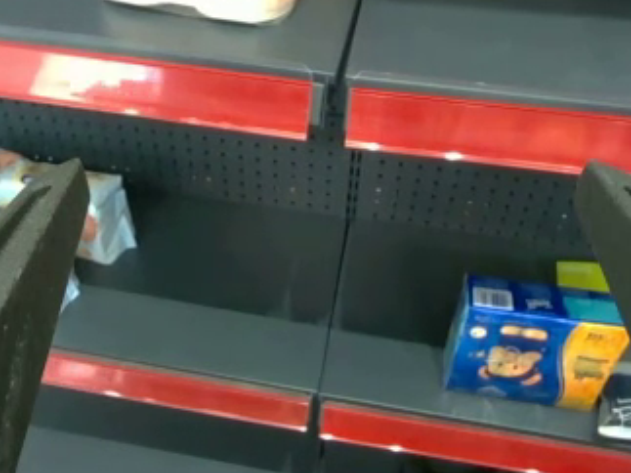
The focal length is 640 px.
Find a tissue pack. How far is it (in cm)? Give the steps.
Position in the image: (538, 335)
Opposite edges: (453, 330), (620, 357)
Size in pixels = sqrt((620 - 453)^2 + (357 - 330)^2) = 169 px
Real size ≈ 16.1 cm
Depth = focal length * real size / size in pixels = 640 * 16.1 / 169 = 61.0 cm
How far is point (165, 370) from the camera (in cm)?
67.6
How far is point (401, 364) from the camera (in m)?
0.700
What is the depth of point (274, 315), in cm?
74.1
